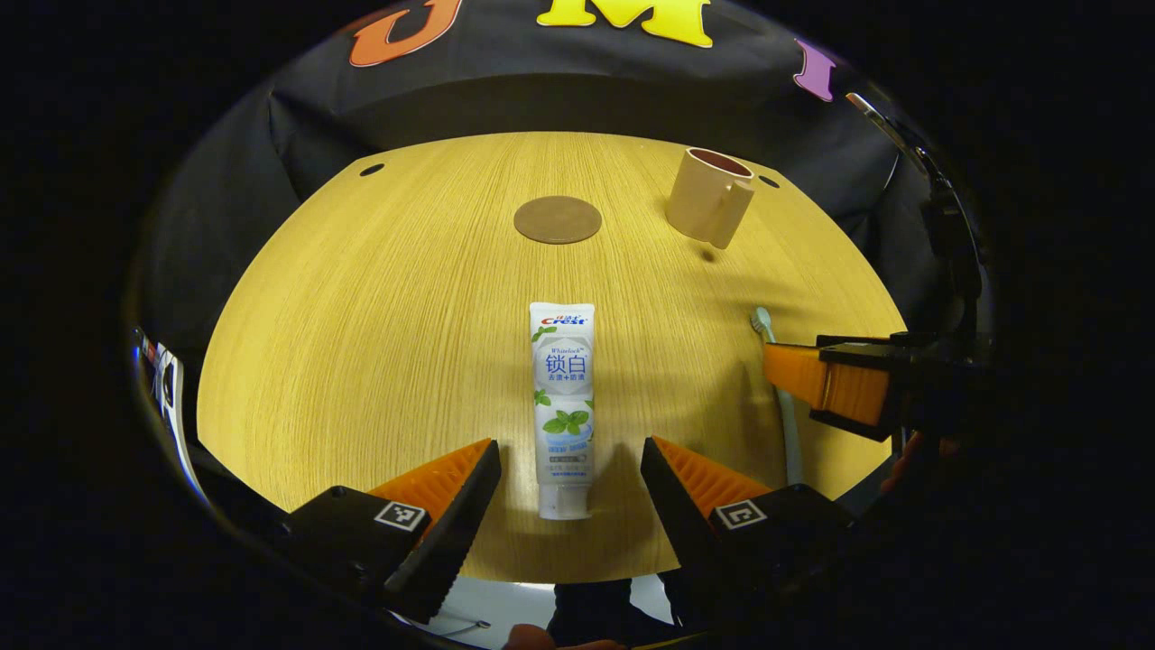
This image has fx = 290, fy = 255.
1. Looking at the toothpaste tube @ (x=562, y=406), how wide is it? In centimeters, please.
3.0
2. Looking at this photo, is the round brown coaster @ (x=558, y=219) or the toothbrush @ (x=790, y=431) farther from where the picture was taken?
round brown coaster
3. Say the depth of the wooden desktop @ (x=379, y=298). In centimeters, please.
19.2
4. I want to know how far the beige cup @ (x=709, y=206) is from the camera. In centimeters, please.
22.0
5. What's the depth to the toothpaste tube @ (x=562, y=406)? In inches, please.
5.5
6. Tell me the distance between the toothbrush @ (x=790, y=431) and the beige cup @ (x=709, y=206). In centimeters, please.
22.4
